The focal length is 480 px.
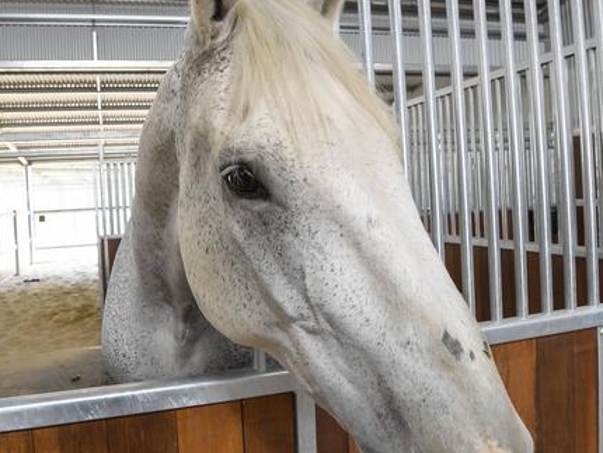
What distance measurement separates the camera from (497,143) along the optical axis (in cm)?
478

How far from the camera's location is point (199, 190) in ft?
2.21

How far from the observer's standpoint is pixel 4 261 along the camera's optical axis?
1224 cm

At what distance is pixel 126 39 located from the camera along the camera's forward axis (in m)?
7.46

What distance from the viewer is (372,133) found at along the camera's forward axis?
623 millimetres

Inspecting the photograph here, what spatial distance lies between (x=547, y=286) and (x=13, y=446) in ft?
3.49

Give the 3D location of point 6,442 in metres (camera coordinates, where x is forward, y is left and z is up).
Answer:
(0.69, 0.44, -0.32)

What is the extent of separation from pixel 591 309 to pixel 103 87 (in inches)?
372

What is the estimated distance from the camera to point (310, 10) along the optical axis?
0.74 metres

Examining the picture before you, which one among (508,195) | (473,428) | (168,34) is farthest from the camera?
(168,34)

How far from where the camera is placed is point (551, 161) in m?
4.07

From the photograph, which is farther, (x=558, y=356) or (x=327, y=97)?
(x=558, y=356)

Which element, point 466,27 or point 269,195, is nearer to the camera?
point 269,195

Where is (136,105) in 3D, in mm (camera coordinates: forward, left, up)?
(10307, 3597, 2619)

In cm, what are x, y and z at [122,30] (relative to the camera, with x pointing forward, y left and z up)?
(746, 282, 308)

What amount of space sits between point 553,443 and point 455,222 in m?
2.80

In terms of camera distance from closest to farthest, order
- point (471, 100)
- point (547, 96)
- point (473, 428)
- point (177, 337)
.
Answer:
point (473, 428) → point (177, 337) → point (471, 100) → point (547, 96)

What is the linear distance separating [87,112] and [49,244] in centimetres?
608

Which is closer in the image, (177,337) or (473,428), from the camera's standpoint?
(473,428)

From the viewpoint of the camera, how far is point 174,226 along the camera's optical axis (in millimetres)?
896

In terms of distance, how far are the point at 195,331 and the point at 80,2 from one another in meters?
7.65

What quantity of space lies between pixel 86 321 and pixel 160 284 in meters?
4.35

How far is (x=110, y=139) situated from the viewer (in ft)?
16.6
